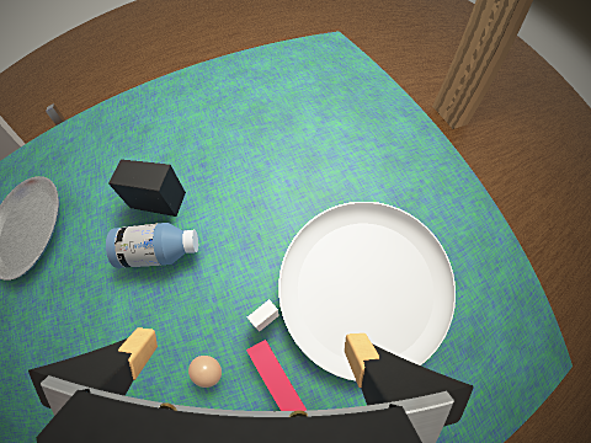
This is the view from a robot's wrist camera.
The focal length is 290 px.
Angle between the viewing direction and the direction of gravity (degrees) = 26
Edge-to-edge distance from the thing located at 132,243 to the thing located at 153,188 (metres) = 0.026
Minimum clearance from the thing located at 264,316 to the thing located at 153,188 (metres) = 0.192
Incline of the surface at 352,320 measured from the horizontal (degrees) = 0
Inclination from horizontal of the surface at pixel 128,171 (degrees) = 0
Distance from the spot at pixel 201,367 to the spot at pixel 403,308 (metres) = 0.262
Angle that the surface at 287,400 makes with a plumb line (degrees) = 90
